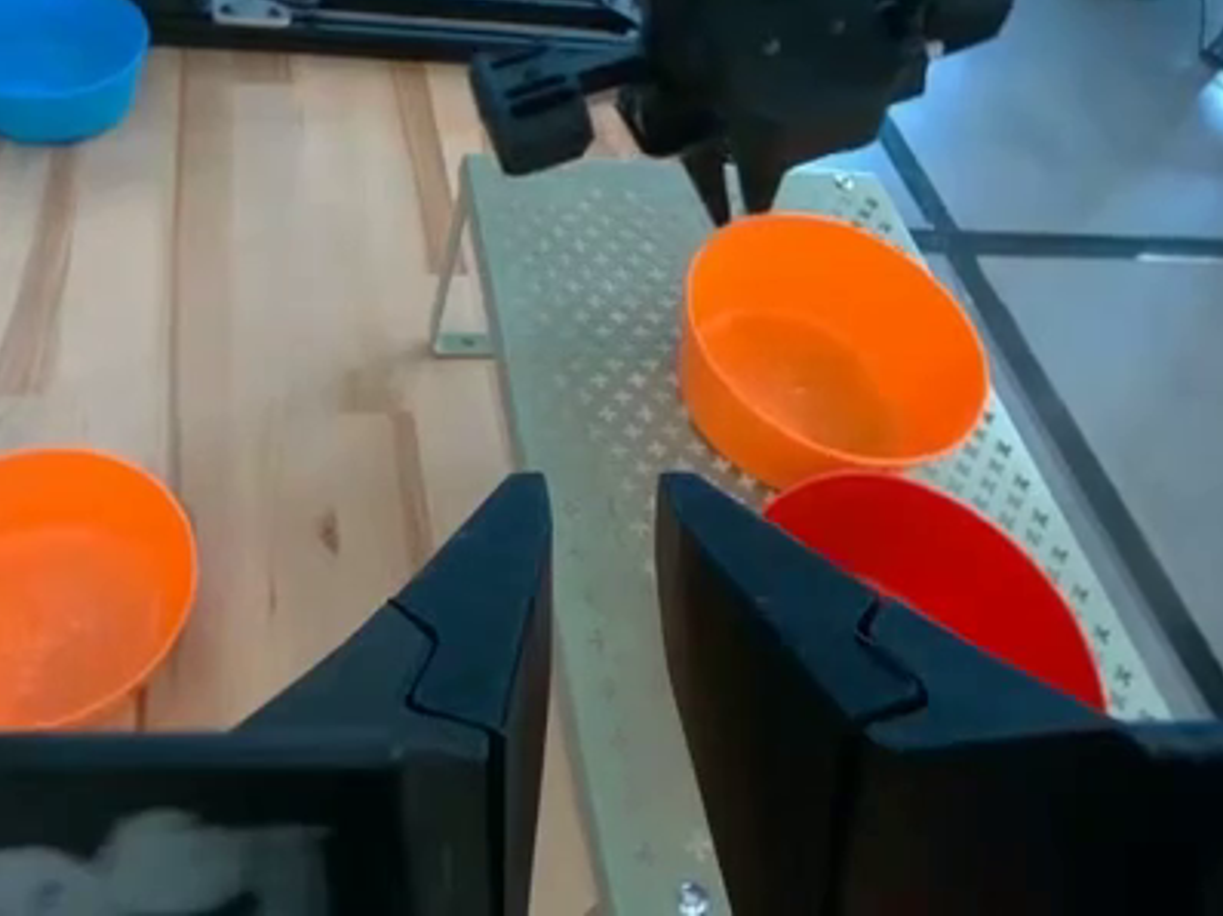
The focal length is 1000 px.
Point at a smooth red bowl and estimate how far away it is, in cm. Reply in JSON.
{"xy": [880, 521], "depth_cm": 34.3}
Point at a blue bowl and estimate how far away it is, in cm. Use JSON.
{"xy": [38, 38], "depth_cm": 62.7}
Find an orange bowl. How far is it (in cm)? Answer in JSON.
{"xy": [32, 576], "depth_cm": 42.8}
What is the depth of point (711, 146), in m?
0.363
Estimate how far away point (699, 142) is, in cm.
35.6
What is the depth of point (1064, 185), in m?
2.463
